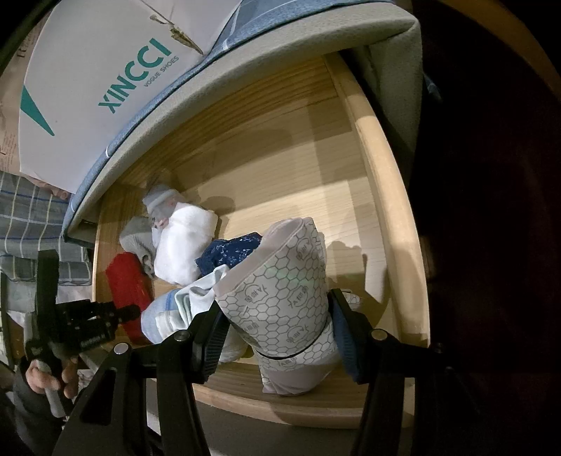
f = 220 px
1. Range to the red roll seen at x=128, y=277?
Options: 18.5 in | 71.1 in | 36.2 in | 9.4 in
9.4 in
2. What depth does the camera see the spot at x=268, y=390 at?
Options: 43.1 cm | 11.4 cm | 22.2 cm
11.4 cm
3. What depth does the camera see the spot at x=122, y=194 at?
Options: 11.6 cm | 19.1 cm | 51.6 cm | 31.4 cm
31.4 cm
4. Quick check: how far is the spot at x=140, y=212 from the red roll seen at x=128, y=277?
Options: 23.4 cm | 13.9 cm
13.9 cm
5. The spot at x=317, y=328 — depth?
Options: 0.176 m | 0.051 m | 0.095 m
0.095 m
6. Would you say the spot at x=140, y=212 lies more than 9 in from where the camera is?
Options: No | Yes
Yes
